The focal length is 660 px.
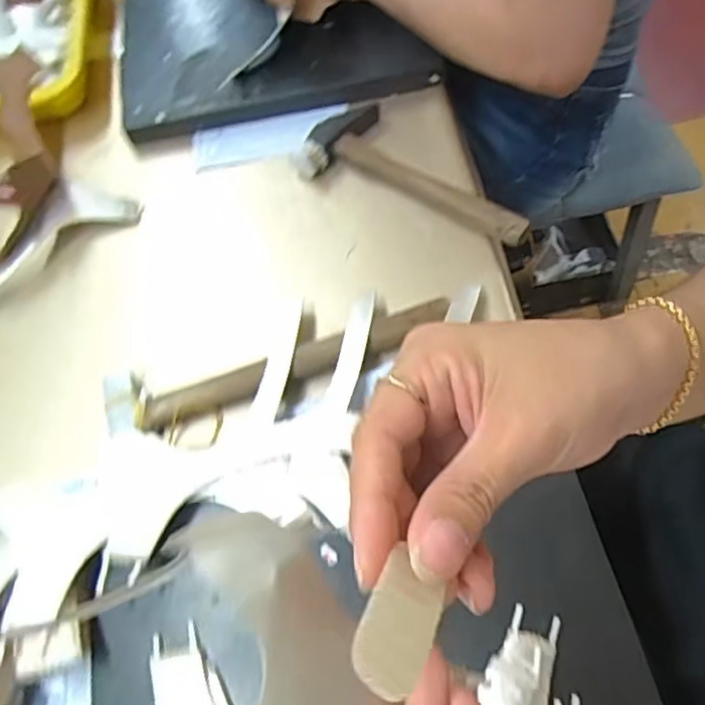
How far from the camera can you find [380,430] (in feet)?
0.665

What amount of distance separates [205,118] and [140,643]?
43.0cm

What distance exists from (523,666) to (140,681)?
217 millimetres

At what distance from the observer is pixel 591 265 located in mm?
1073

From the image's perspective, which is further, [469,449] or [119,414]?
[119,414]

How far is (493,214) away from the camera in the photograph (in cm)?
51.8

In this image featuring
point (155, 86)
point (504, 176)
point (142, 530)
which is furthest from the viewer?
point (504, 176)

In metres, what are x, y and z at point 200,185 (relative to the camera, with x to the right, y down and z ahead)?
(-0.131, -0.151, 0.619)

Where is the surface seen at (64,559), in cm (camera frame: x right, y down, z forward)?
(-16.0, 11.8, 42.2)

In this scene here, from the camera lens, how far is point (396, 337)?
485 millimetres

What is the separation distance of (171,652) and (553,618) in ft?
0.712

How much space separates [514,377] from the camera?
21.0cm

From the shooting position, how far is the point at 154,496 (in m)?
0.439

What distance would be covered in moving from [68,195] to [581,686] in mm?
528

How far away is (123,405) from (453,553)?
0.361m

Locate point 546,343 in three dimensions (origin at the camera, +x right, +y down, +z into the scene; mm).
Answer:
(67, -3, 219)

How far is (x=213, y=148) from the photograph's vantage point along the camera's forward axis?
62.8 centimetres

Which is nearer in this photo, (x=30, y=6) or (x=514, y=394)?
(x=514, y=394)

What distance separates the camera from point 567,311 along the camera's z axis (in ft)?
3.571

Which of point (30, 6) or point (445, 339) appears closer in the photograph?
point (445, 339)

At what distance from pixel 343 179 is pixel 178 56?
216mm

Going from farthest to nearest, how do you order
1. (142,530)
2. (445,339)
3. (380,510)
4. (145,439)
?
(145,439), (142,530), (445,339), (380,510)

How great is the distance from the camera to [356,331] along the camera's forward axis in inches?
19.22
